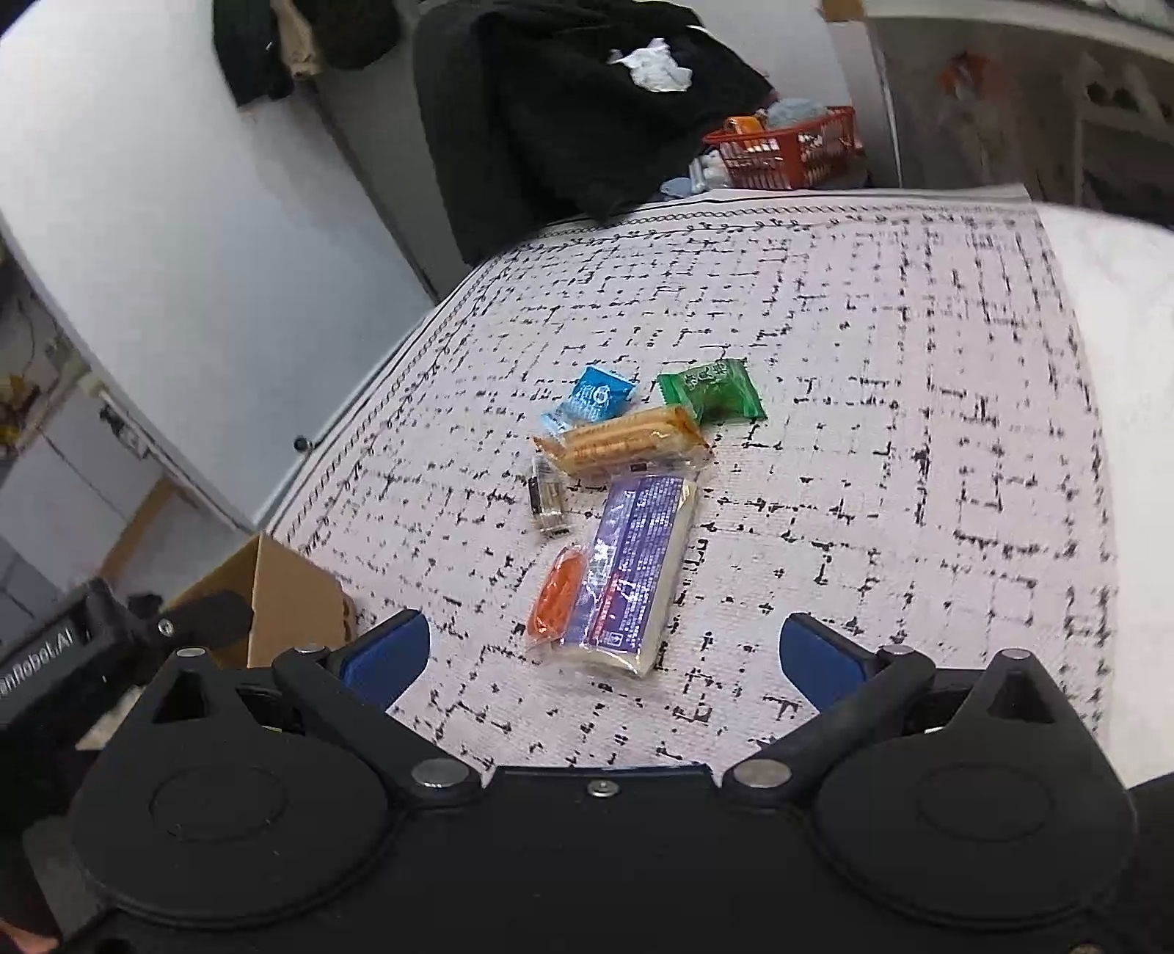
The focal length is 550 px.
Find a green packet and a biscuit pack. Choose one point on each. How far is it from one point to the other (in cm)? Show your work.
Green packet: at (710, 391), depth ≈ 31.5 cm
Biscuit pack: at (624, 441), depth ≈ 29.9 cm
Gap across the image ≈ 6.0 cm
Depth gap = 31.5 - 29.9 = 1.6 cm
Straight-line distance = √(gap across the image² + depth gap²) = √(6.0² + 1.6²) = 6.2 cm
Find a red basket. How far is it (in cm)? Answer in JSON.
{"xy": [789, 147], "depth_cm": 47.4}
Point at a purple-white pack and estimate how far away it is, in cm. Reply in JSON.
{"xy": [639, 573], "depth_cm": 25.2}
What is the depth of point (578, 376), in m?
0.42
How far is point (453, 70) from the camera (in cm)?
47.1
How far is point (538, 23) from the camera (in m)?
0.48
